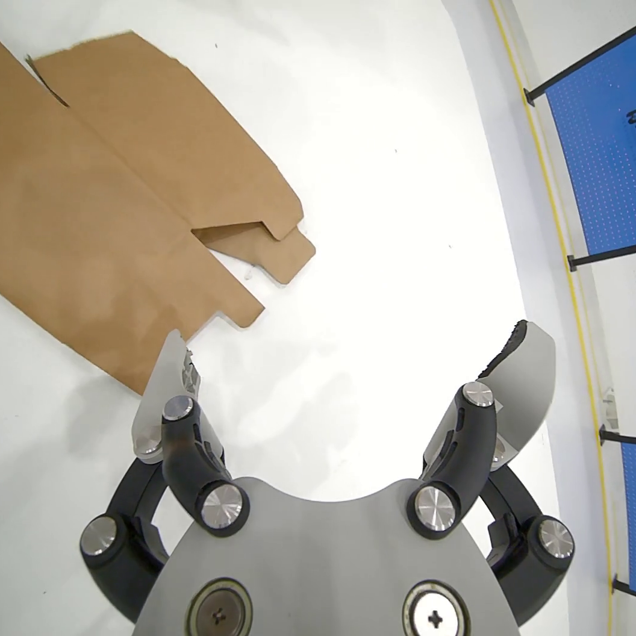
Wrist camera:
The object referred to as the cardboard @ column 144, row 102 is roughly 19.8 centimetres long.
